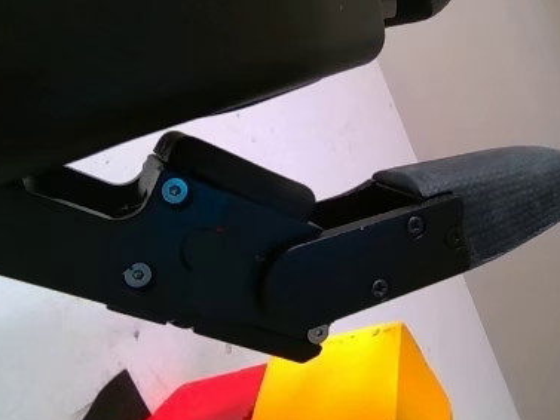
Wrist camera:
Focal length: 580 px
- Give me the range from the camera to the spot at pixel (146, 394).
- 18.2 centimeters
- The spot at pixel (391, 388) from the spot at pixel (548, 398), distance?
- 52.3 centimeters
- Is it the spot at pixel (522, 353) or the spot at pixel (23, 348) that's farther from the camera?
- the spot at pixel (522, 353)
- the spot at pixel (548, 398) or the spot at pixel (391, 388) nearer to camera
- the spot at pixel (391, 388)
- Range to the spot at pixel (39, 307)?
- 16.1 centimeters
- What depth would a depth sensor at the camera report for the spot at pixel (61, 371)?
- 16.1 centimeters
